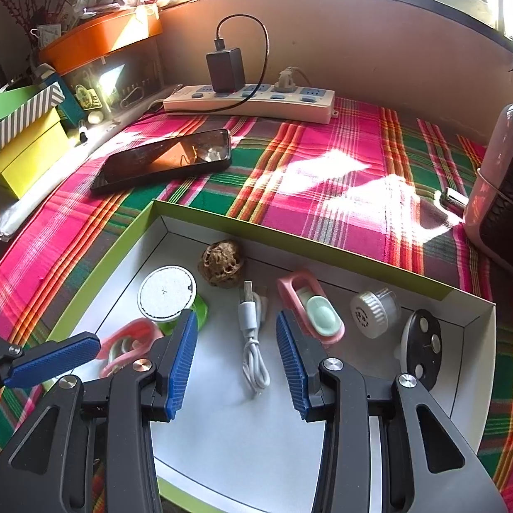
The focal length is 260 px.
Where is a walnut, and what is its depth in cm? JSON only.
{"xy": [221, 264], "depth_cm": 14.4}
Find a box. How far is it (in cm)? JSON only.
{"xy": [237, 450], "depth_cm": 10.4}
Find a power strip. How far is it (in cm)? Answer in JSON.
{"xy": [304, 103], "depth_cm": 26.7}
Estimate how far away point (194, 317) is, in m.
0.11
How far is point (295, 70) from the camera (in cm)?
30.2
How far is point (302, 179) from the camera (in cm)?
21.4
